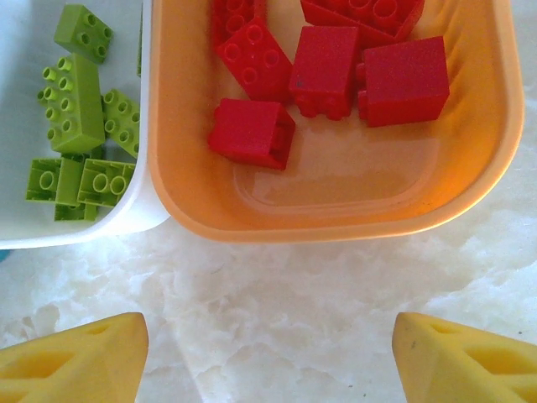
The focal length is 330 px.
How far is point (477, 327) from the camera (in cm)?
16.8
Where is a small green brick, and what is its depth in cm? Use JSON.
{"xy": [122, 111], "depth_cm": 23.5}
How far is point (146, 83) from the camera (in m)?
0.175
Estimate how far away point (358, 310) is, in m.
0.187
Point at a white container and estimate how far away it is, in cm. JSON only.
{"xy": [28, 49], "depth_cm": 27.6}
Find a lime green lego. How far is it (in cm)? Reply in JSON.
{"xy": [82, 34], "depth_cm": 25.0}
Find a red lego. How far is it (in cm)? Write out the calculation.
Location: (404, 77)
Edge pixels: (365, 88), (447, 76)
Size in the image = √((447 − 365)² + (88 − 76)²) = 83 px
Physical size ≈ 3.9 cm
Distance = focal length × physical size ÷ size in the image = 330 × 3.9 ÷ 83 = 15.5 cm
